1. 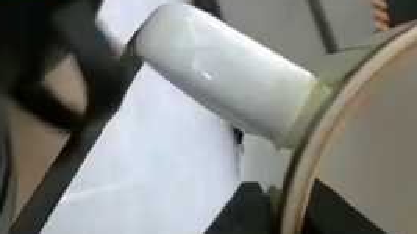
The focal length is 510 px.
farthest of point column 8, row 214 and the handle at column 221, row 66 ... Point column 8, row 214.
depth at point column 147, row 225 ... 422 millimeters.
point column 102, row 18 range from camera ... 464 millimeters.
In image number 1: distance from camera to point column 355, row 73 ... 91 millimeters.
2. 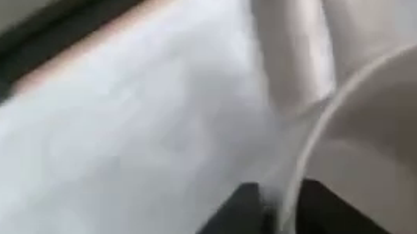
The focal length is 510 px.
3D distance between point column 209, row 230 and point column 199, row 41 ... 124 millimeters.
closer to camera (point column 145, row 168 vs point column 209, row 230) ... Point column 209, row 230.
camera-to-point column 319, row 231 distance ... 81 millimeters.
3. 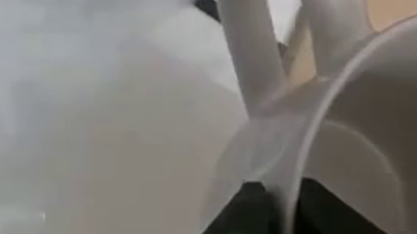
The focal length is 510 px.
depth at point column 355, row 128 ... 156 millimeters.
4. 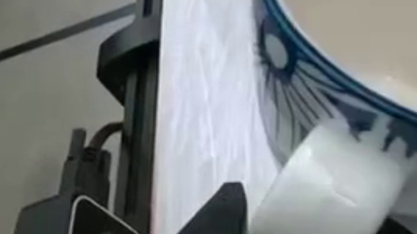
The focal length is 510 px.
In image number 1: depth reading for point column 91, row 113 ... 204 millimeters.
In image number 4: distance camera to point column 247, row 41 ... 254 millimeters.
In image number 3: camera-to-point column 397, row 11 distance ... 219 millimeters.
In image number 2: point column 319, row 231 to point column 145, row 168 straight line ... 111 millimeters.
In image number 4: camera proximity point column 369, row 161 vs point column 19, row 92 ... Point column 369, row 161.
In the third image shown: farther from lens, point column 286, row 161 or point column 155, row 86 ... Point column 155, row 86.
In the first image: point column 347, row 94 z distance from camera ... 89 millimeters.
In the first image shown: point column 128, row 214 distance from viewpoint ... 417 millimeters.
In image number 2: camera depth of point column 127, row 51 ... 189 millimeters.
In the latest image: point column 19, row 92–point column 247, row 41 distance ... 1757 millimeters.
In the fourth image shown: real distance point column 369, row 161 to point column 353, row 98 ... 11 millimeters.
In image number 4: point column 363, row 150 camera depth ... 82 millimeters.
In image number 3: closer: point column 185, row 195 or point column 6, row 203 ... Point column 6, row 203.
